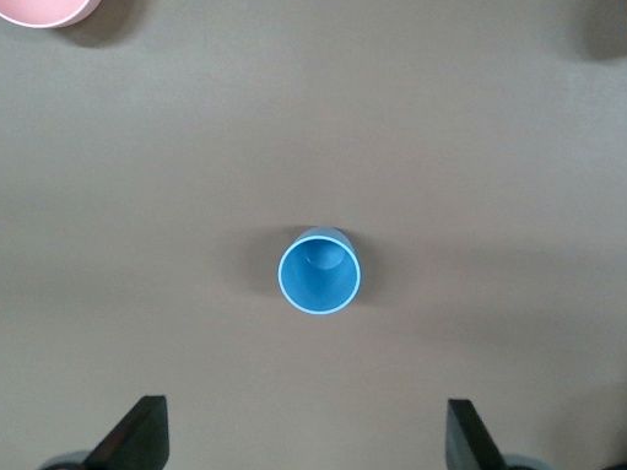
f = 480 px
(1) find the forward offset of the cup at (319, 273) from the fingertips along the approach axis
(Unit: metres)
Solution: 0.38 metres
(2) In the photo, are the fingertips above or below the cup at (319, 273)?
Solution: below
